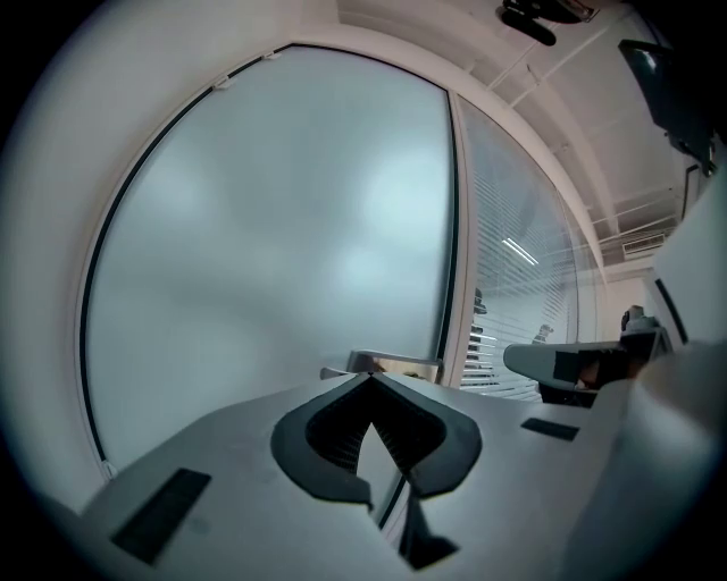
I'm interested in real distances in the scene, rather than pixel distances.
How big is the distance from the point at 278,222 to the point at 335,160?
0.205 m

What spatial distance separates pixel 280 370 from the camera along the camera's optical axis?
271mm

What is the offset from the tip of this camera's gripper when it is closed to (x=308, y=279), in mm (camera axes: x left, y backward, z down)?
(113, -191, -72)

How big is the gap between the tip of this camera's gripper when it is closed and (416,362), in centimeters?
23.0

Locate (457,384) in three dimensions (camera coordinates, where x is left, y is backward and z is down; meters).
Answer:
(-0.193, -0.314, 0.201)

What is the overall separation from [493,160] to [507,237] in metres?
0.327

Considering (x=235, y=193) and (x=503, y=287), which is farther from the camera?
(x=503, y=287)

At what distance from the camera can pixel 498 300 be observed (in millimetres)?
384

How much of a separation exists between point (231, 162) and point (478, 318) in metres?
0.692

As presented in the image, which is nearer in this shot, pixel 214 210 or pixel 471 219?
pixel 214 210

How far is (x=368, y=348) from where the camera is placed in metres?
0.314

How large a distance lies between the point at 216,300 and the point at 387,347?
13.23 inches

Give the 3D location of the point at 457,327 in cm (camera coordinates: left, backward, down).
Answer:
(-19.2, -33.4, 7.9)

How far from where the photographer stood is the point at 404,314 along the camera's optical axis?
13.39 inches

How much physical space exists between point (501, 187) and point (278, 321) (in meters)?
0.758

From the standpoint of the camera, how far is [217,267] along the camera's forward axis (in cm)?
26.0

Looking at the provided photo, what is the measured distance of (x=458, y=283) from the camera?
1.153 feet

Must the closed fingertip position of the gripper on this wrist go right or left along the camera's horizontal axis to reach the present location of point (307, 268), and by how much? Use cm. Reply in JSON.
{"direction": "left", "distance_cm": 11.6}

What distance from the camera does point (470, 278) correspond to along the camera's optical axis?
14.22 inches

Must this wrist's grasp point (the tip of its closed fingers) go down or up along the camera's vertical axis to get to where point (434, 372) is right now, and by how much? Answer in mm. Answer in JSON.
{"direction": "down", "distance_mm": 110}

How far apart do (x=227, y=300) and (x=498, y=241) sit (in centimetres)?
66.7

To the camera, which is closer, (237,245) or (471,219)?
(237,245)

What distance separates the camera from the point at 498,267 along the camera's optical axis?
1.315ft

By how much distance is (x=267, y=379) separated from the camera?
26.3 centimetres

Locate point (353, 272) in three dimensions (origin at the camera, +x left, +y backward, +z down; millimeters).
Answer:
(24, -323, -33)
